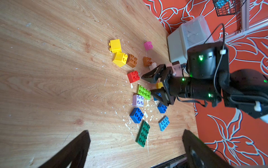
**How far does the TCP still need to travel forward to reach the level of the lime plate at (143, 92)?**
0.226 meters along the approach axis.

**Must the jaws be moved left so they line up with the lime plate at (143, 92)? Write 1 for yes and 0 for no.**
0

